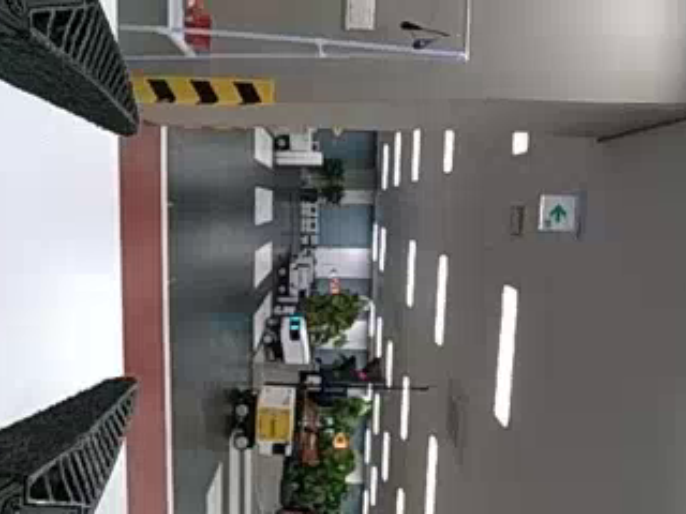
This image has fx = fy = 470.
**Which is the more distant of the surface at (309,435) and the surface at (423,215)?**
the surface at (309,435)

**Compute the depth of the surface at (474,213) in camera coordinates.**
17.4 ft

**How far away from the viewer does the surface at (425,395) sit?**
24.2 ft

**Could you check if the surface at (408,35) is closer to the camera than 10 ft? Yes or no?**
yes

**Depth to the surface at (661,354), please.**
7.6 ft

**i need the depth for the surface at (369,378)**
22.6 ft

